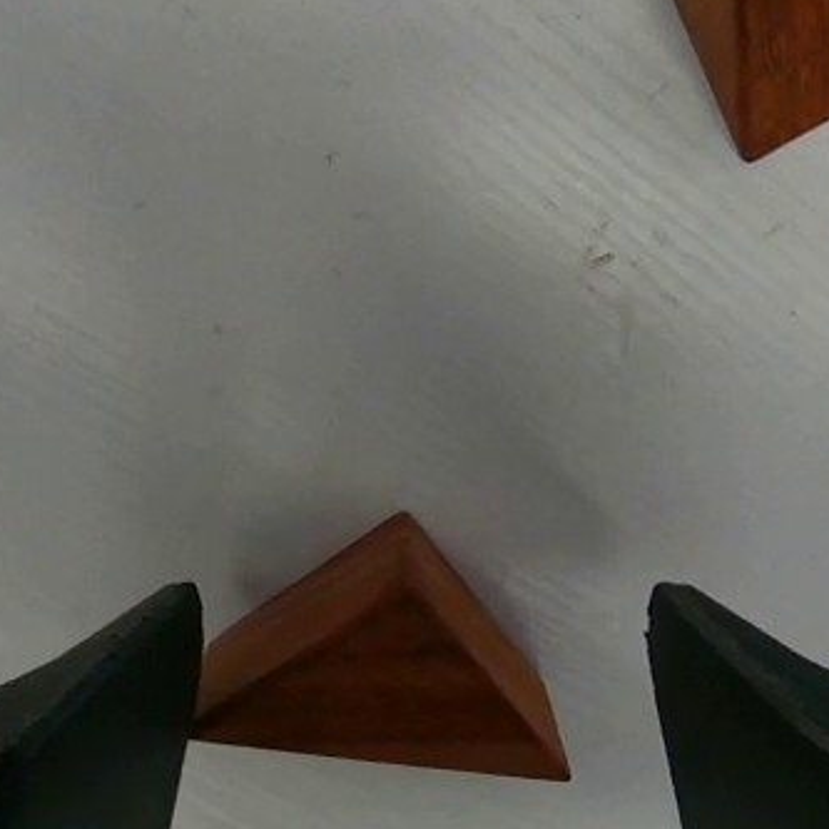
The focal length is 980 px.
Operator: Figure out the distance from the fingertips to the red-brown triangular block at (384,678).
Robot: Around 17 mm to the red-brown triangular block at (384,678).
